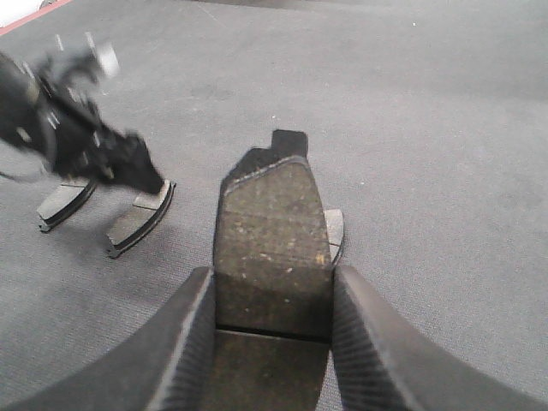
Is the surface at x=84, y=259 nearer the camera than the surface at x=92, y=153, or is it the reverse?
The surface at x=92, y=153 is closer.
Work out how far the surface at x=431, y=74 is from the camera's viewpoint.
It's about 68.0 centimeters away.
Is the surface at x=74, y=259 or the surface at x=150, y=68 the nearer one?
Going with the surface at x=74, y=259.
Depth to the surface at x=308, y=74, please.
The surface at x=308, y=74 sits about 69.3 centimeters away.
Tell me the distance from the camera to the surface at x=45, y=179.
Maybe 51.8 centimeters.
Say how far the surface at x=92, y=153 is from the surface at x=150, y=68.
About 42.2 centimeters.
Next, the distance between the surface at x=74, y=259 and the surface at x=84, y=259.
The distance is about 1.0 centimeters.
